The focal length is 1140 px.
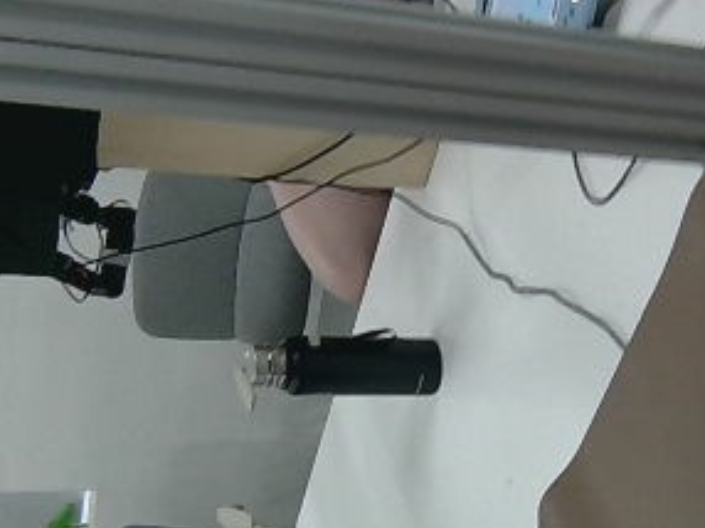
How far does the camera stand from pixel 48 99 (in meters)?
0.522

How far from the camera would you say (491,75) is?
581 mm

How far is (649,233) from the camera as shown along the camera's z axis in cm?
83.7

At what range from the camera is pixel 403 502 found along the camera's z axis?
124.5cm

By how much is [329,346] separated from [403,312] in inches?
7.56

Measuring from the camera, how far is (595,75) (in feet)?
1.982

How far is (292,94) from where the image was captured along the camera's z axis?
1.800 feet

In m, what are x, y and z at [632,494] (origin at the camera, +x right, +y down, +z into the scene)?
(0.183, 0.151, 0.727)

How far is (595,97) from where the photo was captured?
1.998 ft

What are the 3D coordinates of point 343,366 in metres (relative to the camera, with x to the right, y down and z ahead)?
(-0.008, 0.101, 1.127)

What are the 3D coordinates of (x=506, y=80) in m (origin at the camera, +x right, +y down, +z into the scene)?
(0.079, -0.094, 0.585)

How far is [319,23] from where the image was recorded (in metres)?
0.546

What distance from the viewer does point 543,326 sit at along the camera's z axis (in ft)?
3.257
